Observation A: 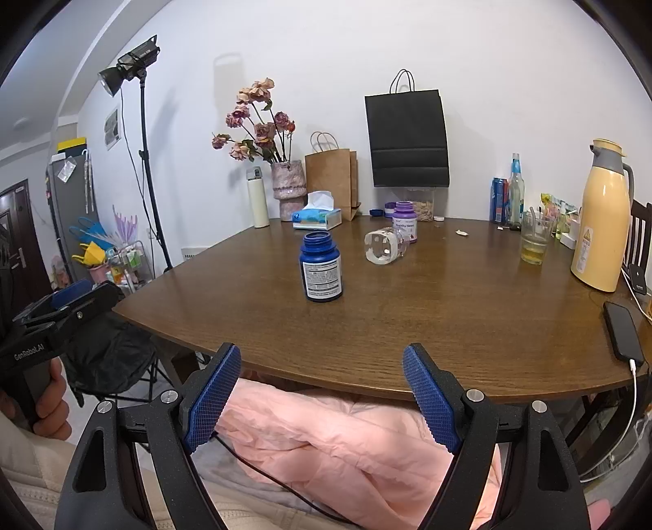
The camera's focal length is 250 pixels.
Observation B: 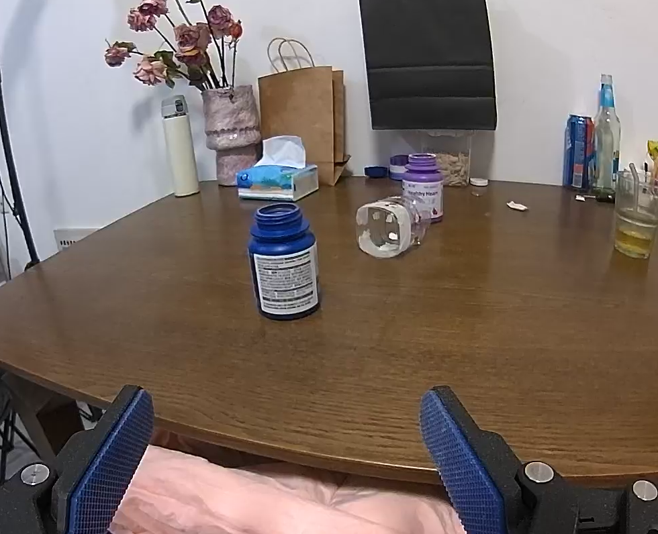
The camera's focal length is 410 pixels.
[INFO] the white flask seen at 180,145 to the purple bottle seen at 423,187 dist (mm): 559
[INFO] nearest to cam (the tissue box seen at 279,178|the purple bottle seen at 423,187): purple bottle
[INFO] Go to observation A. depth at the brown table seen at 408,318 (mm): 317
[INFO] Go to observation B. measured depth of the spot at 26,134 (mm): 1175
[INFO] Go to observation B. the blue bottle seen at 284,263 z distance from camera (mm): 351
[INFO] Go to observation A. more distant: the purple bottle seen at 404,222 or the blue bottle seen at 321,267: purple bottle
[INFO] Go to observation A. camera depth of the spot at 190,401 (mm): 67
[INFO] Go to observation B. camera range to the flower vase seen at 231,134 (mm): 878
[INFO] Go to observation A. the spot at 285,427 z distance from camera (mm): 231
